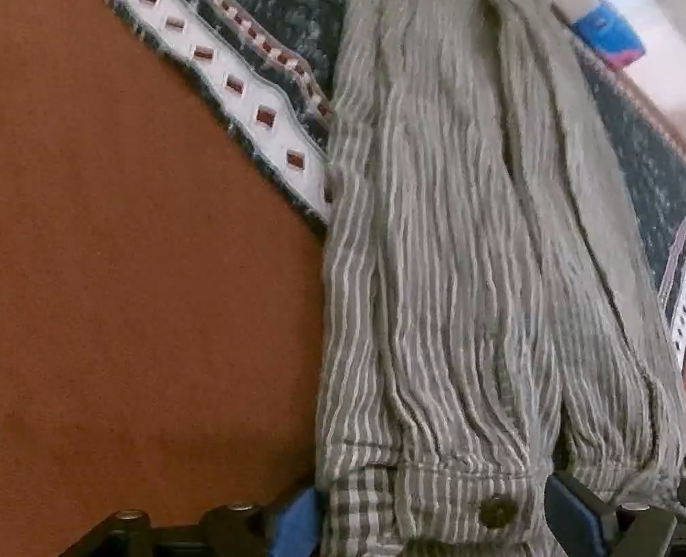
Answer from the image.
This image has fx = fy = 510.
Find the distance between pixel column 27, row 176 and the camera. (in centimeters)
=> About 12.5 centimetres
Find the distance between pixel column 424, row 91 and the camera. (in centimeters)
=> About 21.9 centimetres
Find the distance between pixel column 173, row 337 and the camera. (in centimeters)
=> About 13.2 centimetres
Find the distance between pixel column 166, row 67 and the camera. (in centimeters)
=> About 16.7 centimetres
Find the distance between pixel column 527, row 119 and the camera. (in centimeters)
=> About 24.8 centimetres
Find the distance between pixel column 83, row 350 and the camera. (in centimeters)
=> About 11.7 centimetres
